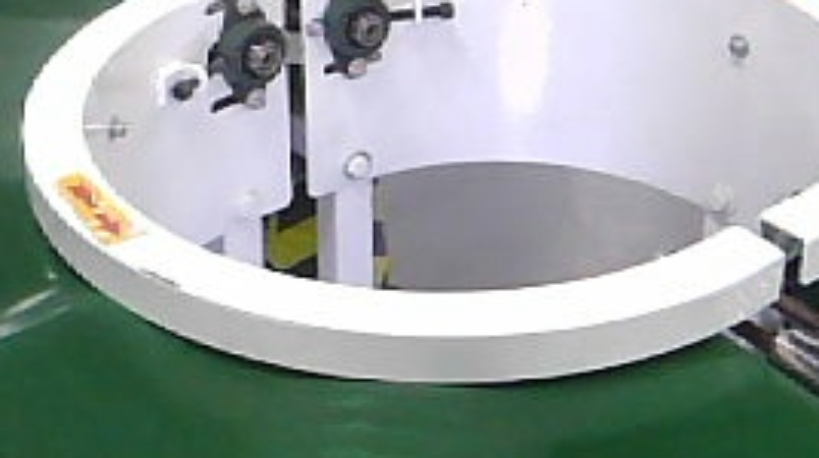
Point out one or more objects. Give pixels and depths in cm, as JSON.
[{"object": "white inner conveyor ring", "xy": [429, 151], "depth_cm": 140.5}]
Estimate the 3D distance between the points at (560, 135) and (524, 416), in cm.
61.3
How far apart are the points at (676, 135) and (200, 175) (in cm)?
41.9
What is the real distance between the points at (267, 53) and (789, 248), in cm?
49.9
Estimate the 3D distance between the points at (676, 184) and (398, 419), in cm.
61.7
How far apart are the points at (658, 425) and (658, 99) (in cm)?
56.4
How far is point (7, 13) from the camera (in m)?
1.28
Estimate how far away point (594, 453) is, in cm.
77.9
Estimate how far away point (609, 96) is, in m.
1.36
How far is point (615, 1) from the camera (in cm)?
132.0
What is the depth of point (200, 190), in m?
1.26
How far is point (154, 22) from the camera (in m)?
1.17
